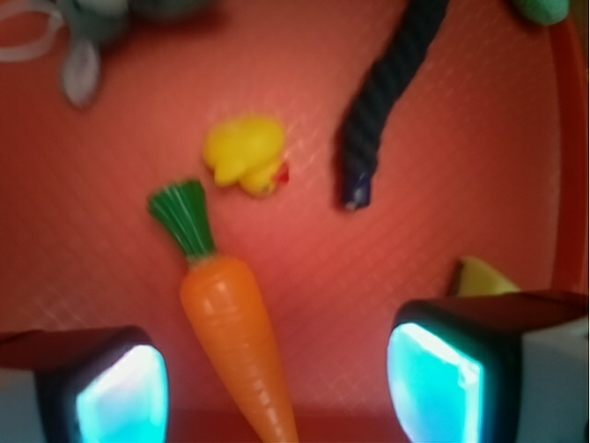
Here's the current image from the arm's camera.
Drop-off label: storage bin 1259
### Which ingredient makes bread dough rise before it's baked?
Yeast

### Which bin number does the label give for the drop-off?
Bin 1259

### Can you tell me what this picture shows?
It shows a carrot with a green top, a small yellow duck, a dark twisted rope-like item and a few partly visible objects, with the gripper's fingers at the bottom corners.

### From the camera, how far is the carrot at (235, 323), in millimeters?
113 mm.

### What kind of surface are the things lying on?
They are lying on a red, tray-like surface.

